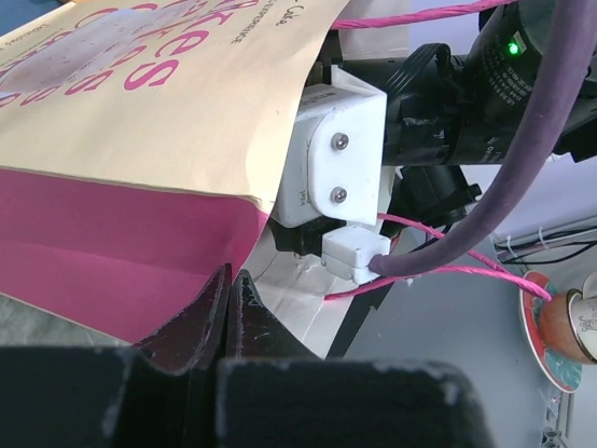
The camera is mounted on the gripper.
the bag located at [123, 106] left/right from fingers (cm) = left: 4.2
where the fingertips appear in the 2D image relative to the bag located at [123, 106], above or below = below
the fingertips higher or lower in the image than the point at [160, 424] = higher
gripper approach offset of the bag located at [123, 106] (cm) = 5.2
